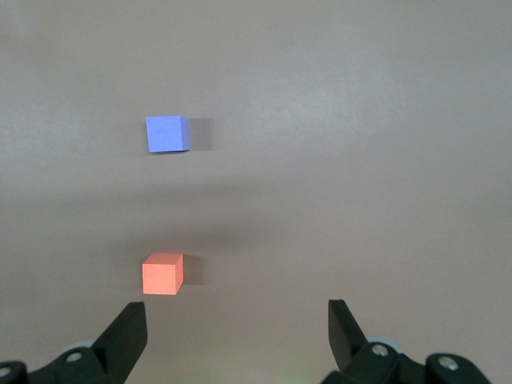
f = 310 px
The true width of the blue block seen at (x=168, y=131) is 7.2 cm.
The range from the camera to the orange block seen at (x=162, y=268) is 57.1 cm.
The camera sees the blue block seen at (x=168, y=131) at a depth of 52.9 cm.
